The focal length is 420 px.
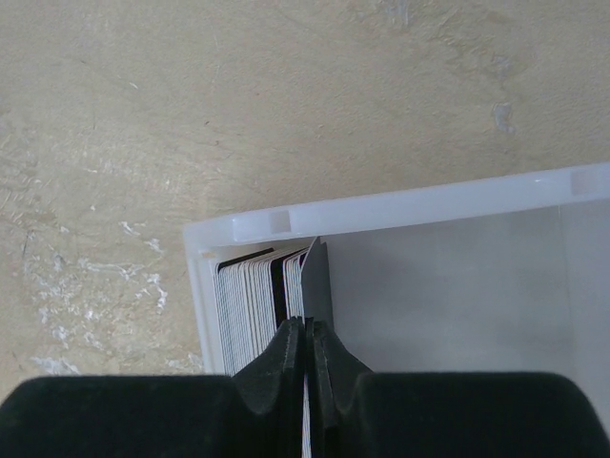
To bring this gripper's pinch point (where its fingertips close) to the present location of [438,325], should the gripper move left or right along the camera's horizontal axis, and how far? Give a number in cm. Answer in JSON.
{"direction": "right", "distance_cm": 6.5}

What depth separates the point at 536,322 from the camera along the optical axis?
0.630 ft

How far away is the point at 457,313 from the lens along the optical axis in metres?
0.198

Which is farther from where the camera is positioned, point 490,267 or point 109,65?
point 109,65

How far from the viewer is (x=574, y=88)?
18.5 centimetres

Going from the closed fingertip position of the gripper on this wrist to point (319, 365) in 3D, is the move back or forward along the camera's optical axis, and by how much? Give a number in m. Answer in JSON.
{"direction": "back", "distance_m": 0.056}

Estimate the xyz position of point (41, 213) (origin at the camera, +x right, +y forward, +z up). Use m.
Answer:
(-0.146, 0.230, 0.009)

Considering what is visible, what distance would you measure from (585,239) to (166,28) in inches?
9.01

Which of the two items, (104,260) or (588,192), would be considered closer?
(588,192)

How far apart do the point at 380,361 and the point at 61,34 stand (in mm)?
238

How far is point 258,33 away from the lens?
205 millimetres

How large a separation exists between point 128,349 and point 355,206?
147mm

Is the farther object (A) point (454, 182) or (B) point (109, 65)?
(B) point (109, 65)

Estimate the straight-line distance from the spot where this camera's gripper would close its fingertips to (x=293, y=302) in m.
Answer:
0.013

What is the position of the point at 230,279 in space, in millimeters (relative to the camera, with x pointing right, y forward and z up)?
(-30, 169, -20)

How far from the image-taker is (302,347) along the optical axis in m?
0.108

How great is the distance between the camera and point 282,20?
0.666 feet

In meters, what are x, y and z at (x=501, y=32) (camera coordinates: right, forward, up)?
(0.091, 0.188, 0.090)

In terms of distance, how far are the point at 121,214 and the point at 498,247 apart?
192 millimetres

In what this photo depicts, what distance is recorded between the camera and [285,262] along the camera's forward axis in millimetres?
164

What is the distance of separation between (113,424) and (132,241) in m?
0.207

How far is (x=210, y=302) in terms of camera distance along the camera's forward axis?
0.218 meters

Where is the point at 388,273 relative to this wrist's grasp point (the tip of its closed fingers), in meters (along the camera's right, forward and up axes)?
(0.040, 0.055, 0.007)

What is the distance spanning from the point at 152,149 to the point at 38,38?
0.287ft

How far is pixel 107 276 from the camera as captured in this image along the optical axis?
0.743 feet
